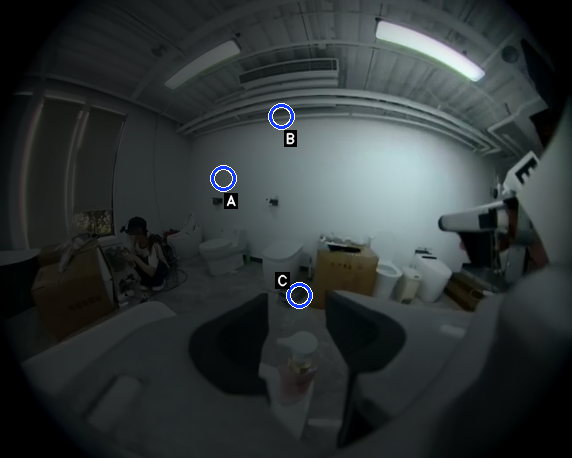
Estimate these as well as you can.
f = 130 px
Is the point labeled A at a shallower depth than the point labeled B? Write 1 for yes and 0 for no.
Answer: 0
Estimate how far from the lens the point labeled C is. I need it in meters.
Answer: Depth: 1.38 metres.
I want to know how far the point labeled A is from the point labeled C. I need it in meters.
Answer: 2.28 metres or so.
